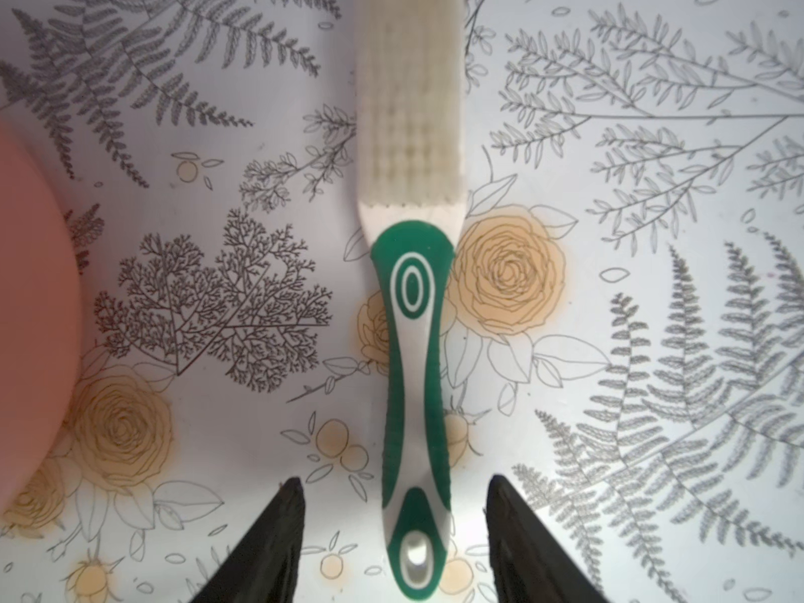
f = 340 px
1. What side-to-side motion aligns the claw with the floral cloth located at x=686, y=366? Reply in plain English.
About 9.8 cm right, I think.
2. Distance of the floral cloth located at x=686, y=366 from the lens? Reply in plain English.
The camera is 11.2 cm from the floral cloth located at x=686, y=366.
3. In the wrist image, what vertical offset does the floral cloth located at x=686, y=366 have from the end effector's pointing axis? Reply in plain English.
Looks like 1.9 cm up.
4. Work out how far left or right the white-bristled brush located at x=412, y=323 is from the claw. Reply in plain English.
That's 0.7 cm right.
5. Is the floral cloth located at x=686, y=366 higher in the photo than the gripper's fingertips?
Yes.
